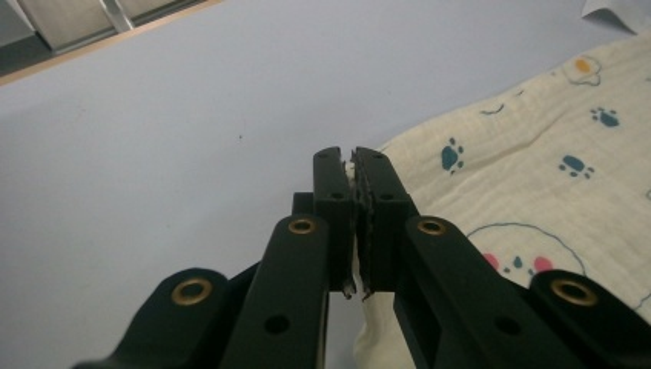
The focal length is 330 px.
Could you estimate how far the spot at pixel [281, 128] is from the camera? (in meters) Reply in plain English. The spot at pixel [281, 128] is at a depth of 0.190 m.
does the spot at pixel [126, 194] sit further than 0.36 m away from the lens No
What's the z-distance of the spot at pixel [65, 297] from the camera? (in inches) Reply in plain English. Relative to the camera, the spot at pixel [65, 297] sits at a depth of 5.6 in.
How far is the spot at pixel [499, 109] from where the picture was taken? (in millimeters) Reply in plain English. In this image, the depth of the spot at pixel [499, 109] is roughly 187 mm.
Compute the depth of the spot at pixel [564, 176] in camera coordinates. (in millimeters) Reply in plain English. The spot at pixel [564, 176] appears at a camera distance of 170 mm.
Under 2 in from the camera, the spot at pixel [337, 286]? No
